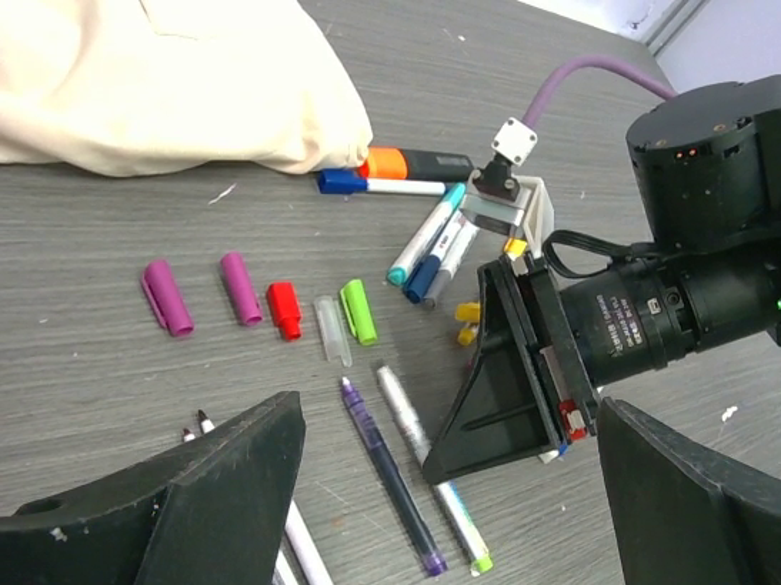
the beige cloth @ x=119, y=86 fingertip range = 28 centimeters
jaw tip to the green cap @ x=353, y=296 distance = 21 centimeters
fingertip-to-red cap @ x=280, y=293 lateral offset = 10 centimeters left
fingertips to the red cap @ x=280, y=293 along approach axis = 14 centimeters
